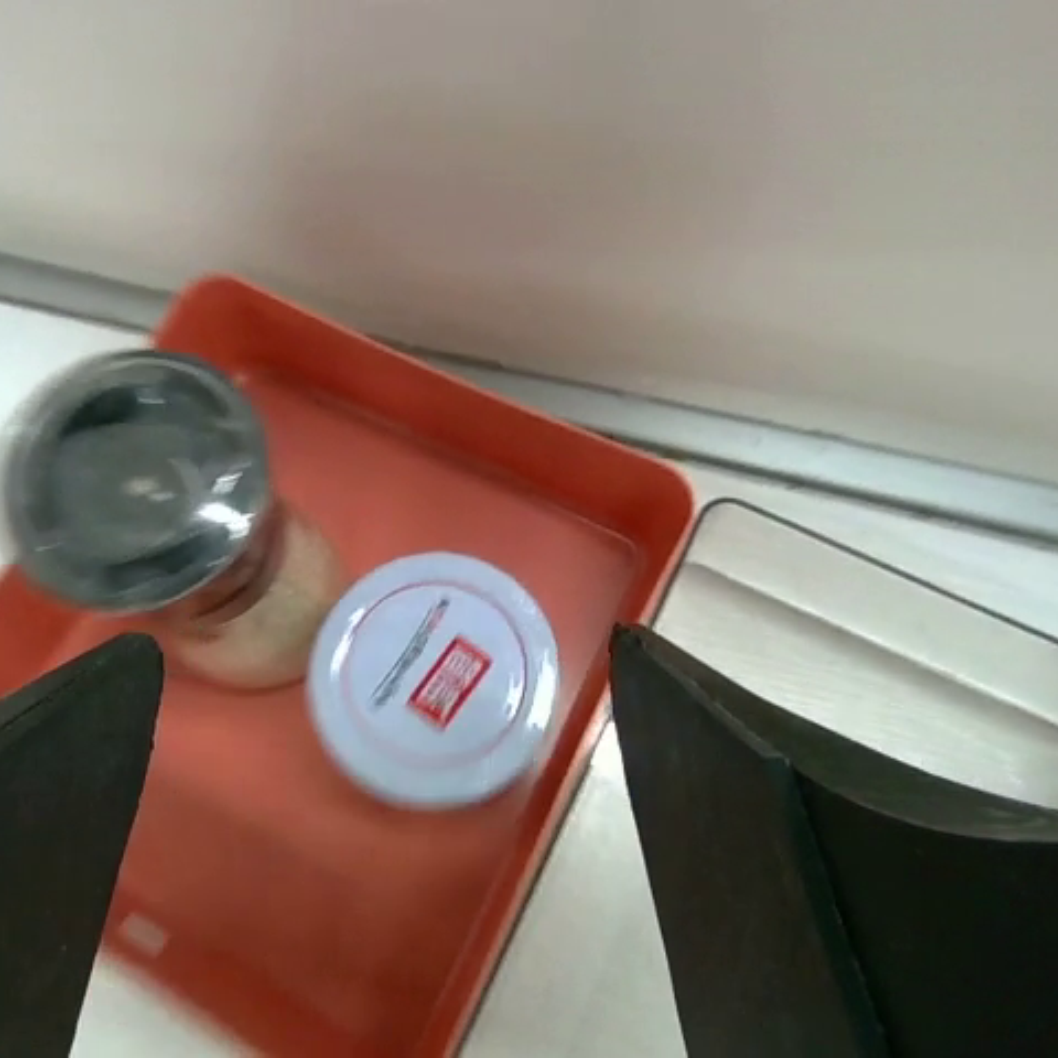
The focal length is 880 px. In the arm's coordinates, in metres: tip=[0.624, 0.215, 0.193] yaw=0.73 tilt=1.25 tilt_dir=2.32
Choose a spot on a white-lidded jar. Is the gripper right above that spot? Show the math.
White-lidded jar: pixel (433, 677)
Going straight down, the gripper lands at: (410, 710)
Offset right in the picture ≈ 0.005 m
Offset up in the picture ≈ 0.007 m
Picture right, in the arm's axes = (cos(yaw), sin(yaw)) = (cos(0.73), sin(0.73)) = (0.745, 0.667)
Picture up, in the arm's axes = (-sin(yaw), cos(yaw)) = (-0.667, 0.745)
Move = offset right * picture right + offset up * picture up = 0.005 * (0.745, 0.667) + 0.007 * (-0.667, 0.745) = (-0.001, 0.009) m
Target = tip + move = (0.624, 0.215) + (-0.001, 0.009) = (0.623, 0.224) m
Distance to move = sqrt((-0.001)^2 + 0.009^2) = 0.009 m
Lined up (within 0.02 m)? 0.009 < 0.02, so yes
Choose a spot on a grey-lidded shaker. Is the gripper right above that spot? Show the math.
Grey-lidded shaker: pixel (135, 497)
Going straight down, the gripper lands at: (410, 710)
Offset right in the picture ≈ -0.057 m
Offset up in the picture ≈ 0.041 m
Picture right, in the arm's axes = (cos(yaw), sin(yaw)) = (cos(0.73), sin(0.73)) = (0.745, 0.667)
Picture up, in the arm's axes = (-sin(yaw), cos(yaw)) = (-0.667, 0.745)
Move = offset right * picture right + offset up * picture up = -0.057 * (0.745, 0.667) + 0.041 * (-0.667, 0.745) = (-0.070, -0.007) m
Target = tip + move = (0.624, 0.215) + (-0.070, -0.007) = (0.554, 0.208) m
Distance to move = sqrt((-0.070)^2 + (-0.007)^2) = 0.070 m
Lined up (within 0.02 m)? 0.070 >= 0.02, so no
